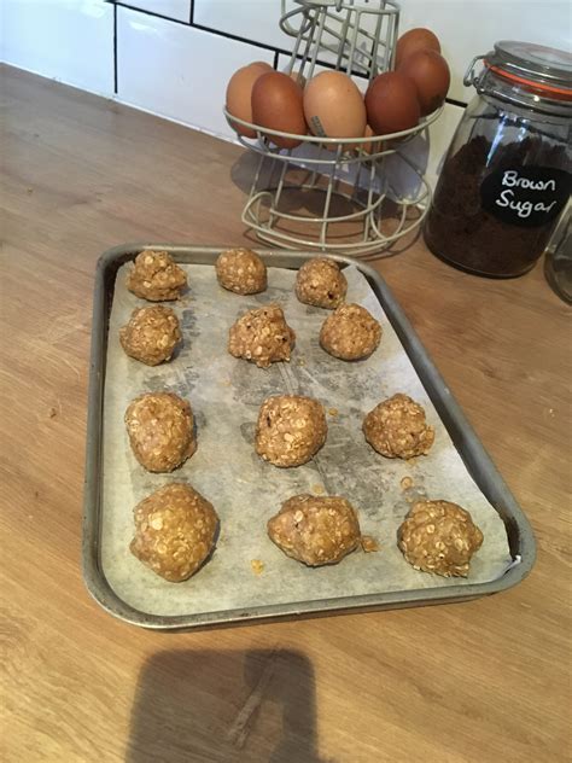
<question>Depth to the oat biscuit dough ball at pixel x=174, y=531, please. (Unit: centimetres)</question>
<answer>48.1</answer>
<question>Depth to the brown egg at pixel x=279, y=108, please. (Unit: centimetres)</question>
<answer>65.2</answer>
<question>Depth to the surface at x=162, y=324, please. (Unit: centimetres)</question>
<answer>58.7</answer>
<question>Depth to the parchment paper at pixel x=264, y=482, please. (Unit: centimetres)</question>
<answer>54.7</answer>
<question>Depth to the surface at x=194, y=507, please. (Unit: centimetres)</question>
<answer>49.8</answer>
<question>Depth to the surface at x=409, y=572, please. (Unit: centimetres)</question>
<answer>51.0</answer>
